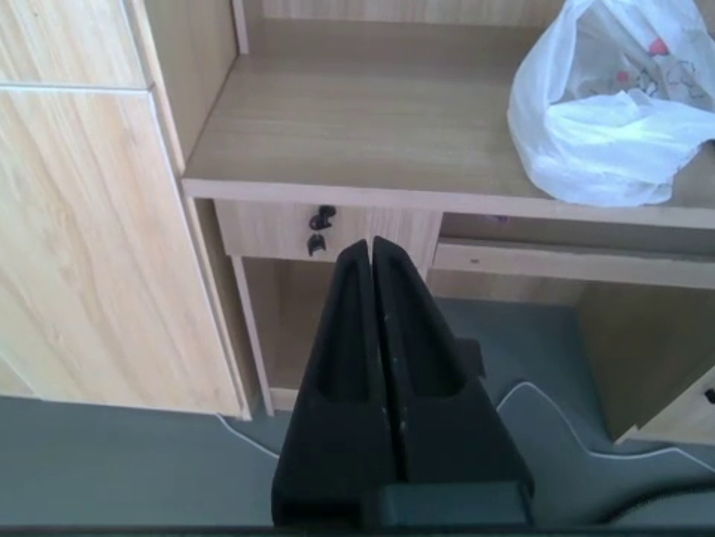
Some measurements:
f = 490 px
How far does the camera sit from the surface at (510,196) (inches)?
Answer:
21.4in
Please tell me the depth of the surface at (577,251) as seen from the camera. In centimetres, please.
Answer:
63.0cm
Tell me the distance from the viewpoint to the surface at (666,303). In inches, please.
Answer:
35.1in
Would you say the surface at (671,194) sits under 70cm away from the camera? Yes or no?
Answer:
Yes
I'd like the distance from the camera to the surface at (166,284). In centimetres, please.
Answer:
65.3cm
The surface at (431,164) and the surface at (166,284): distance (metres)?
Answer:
0.384m
